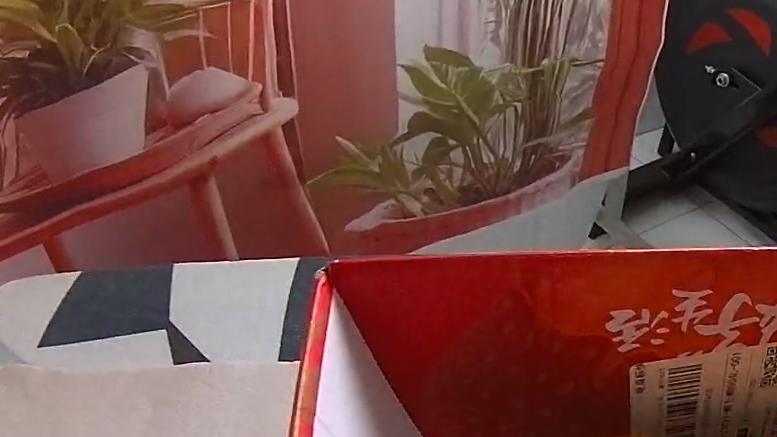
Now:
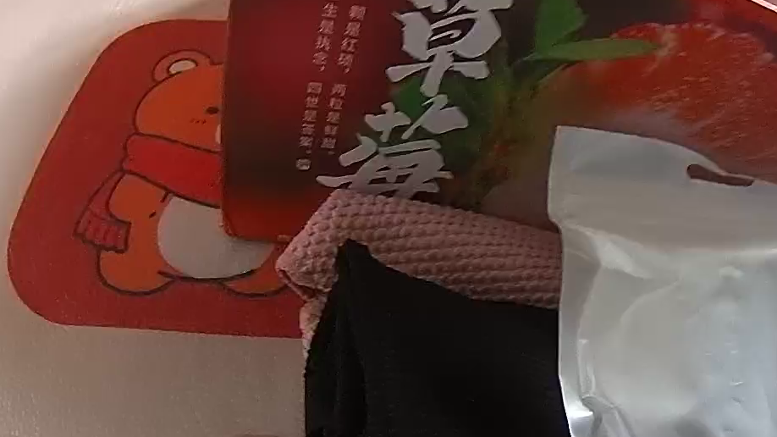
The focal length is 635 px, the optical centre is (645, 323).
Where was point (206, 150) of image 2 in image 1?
out of view
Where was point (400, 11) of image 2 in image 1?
out of view
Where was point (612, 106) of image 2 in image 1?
out of view
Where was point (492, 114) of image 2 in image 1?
out of view
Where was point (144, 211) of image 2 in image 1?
out of view
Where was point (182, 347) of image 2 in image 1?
out of view
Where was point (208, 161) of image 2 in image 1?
out of view
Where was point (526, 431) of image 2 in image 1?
out of view
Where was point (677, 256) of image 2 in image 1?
out of view
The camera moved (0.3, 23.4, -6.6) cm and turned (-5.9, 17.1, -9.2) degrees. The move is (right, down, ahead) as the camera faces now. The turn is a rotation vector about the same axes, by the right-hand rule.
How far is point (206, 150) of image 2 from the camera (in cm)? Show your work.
Match in image 1: out of view, so can't triangulate
Depth by eye ≈ 19.6 cm
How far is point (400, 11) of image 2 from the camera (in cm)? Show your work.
Match in image 1: out of view, so can't triangulate
Depth by eye ≈ 13.7 cm
